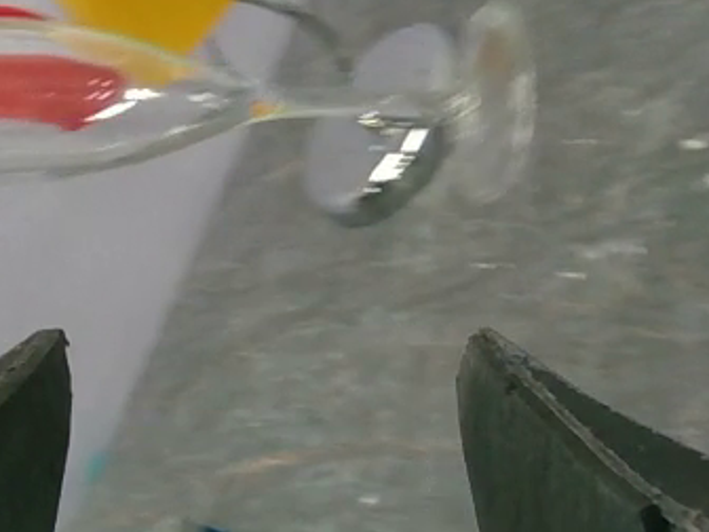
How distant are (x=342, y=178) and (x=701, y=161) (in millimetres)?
254

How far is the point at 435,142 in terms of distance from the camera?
1.807ft

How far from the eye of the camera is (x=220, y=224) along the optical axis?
0.780 metres

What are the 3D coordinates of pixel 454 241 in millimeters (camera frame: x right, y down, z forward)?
(53, -14, 503)

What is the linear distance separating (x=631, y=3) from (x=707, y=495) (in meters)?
0.433

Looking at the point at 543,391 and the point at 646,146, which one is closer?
the point at 543,391

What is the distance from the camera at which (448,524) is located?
16.19 inches

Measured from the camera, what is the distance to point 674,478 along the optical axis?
0.292 feet

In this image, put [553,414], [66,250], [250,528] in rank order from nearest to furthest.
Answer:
[553,414], [250,528], [66,250]

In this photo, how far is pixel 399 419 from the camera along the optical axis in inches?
18.61

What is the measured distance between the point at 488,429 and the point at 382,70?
50.8 cm

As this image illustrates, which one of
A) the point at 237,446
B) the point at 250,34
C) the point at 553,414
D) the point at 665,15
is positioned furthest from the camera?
the point at 250,34

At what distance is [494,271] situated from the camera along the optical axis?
0.465 meters

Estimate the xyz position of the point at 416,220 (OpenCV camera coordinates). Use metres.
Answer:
(0.035, -0.027, 0.541)

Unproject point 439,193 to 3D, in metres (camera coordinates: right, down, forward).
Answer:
(0.048, -0.042, 0.534)

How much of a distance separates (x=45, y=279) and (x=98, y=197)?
91mm

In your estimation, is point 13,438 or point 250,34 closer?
point 13,438

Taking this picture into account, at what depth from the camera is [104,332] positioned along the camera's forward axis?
2.760ft

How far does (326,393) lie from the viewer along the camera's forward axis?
534 millimetres

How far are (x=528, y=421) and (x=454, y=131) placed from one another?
0.452 meters

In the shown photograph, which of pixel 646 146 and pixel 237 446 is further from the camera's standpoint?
pixel 237 446

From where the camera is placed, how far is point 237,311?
681 mm

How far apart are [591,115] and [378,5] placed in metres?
0.310
